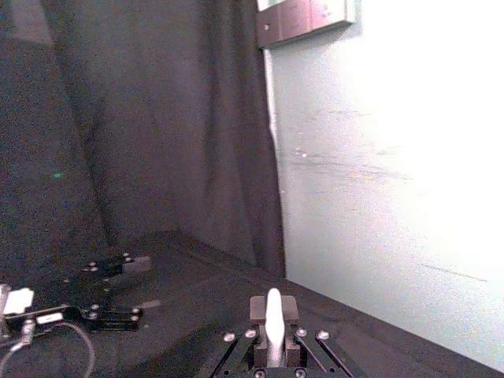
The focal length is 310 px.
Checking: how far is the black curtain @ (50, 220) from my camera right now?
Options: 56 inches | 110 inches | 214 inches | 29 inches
29 inches
